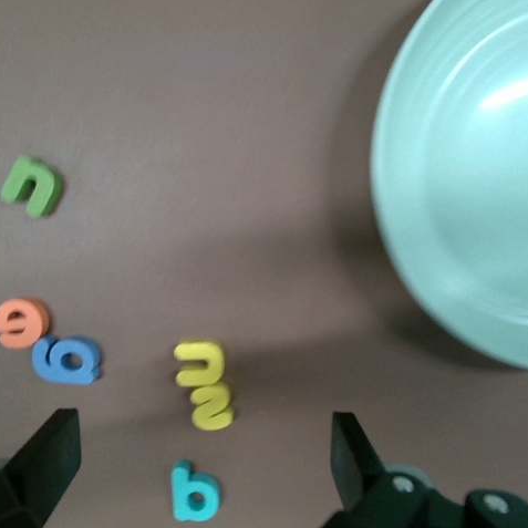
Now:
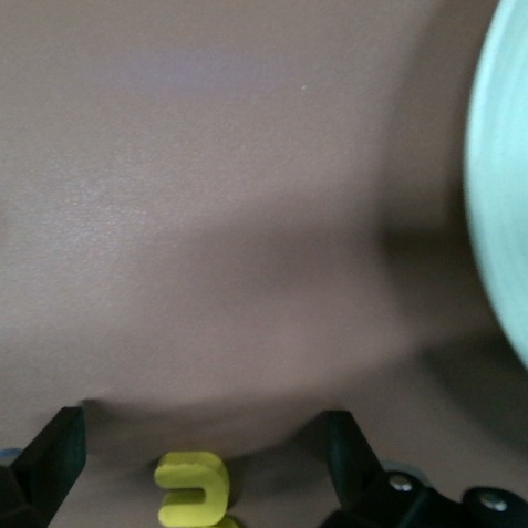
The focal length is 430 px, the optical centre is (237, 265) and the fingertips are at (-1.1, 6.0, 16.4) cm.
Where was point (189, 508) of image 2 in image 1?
[197, 373]
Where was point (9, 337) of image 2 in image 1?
[78, 259]
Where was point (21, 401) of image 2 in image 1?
[83, 303]
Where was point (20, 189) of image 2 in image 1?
[89, 156]
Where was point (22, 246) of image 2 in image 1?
[90, 196]
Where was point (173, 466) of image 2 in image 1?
[187, 344]
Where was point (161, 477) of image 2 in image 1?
[179, 352]
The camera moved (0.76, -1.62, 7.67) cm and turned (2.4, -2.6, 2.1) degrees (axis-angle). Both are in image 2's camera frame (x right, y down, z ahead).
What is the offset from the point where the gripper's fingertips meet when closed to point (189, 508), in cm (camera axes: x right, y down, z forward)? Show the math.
Match in image 1: (197, 373)
Lens distortion: small
With the camera's turn undone = (197, 373) rotated by (-2.4, 2.6, -2.1) degrees = (221, 393)
Disparity in y = 393 − 508 = -115 px
Pixels from centre = 393 − 265 = 128 px
Depth = (focal length × move down − pixels from centre × move ahead) / disparity = (430 × (-1.62) − 128 × 7.67) / (-115) = (-696.6 − 981.76) / (-115) = -1678.36 / (-115) = 14.6 cm
Right of the camera ≈ -1.6 cm
Down from the camera ≈ 8.4 cm
Offset = (right, down, depth) − fingertips = (-1.6, 8.4, 14.6) − (-1.1, 6.0, 16.4) = (-0.5, 2.4, -1.8) cm
Is that point where the fingertips would close? no
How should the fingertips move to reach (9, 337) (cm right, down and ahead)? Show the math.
Match in image 1: (78, 259)
Lens distortion: small
With the camera's turn undone = (78, 259) rotated by (-2.4, 2.6, -2.1) degrees = (100, 282)
Disparity in x = 100 − 9 = 91 px
Pixels from centre = 100 − 237 = -137 px
Depth = (focal length × move right − pixels from centre × move ahead) / disparity = (430 × 0.76 − (-137) × 7.67) / 91 = (326.8 − (-1050.79)) / 91 = 1377.59 / 91 = 15.1 cm
Right of the camera = (x − centre x) × depth / focal length = (9 − 237) × 15.1 / 430 = -8.0 cm
Down from the camera = (y − centre y) × depth / focal length = (337 − 265) × 15.1 / 430 = 2.5 cm
Offset = (right, down, depth) − fingertips = (-8.0, 2.5, 15.1) − (-1.1, 6.0, 16.4) = (-6.9, -3.5, -1.3) cm
Is that point where the fingertips would close? no
